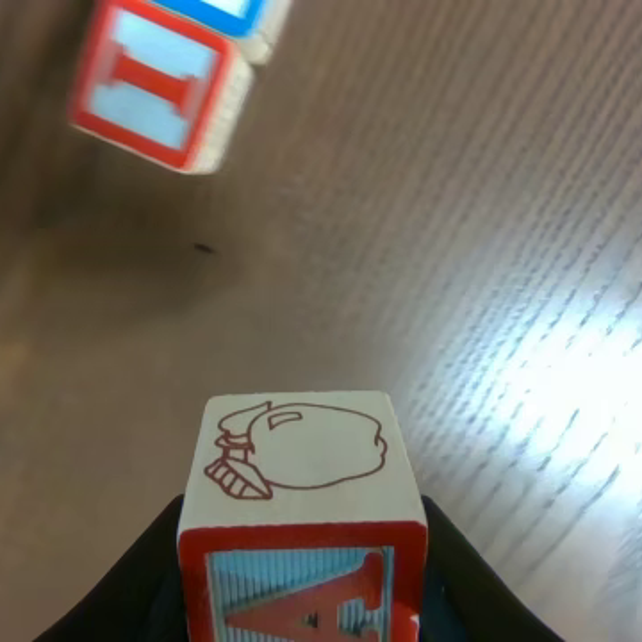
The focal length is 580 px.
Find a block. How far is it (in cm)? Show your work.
Position in the image: (304, 532)
Opposite edges: (181, 517), (425, 517)
Span in the image = 425 - 181 = 244 px
Physical span ≈ 3.0 cm
Distance from the camera = focal length · physical span / span in the image = 580 · 3.0 / 244 = 7.1 cm
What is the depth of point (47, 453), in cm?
18.2
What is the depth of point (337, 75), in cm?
15.1
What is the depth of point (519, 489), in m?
0.178
